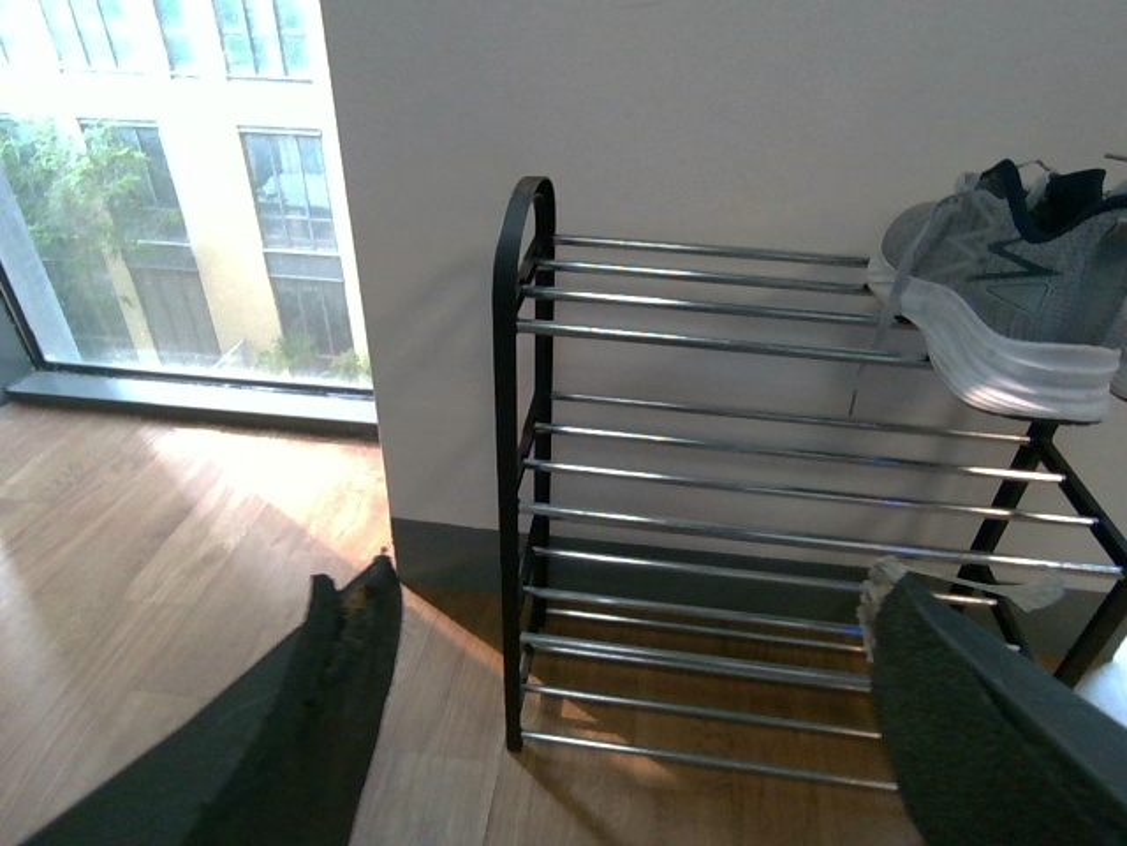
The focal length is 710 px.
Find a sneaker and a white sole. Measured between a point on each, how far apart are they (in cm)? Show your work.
Sneaker: at (1011, 289), depth ≈ 33.8 cm
White sole: at (999, 374), depth ≈ 33.8 cm
Difference across the image ≈ 4.1 cm
Depth difference = 33.8 - 33.8 = 0.0 cm
Straight-line distance = sqrt(difference across the image^2 + depth difference^2) = sqrt(4.1^2 + 0.0^2) = 4.1 cm
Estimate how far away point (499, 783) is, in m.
0.686
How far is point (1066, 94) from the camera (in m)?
0.493
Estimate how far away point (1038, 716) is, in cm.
6.9
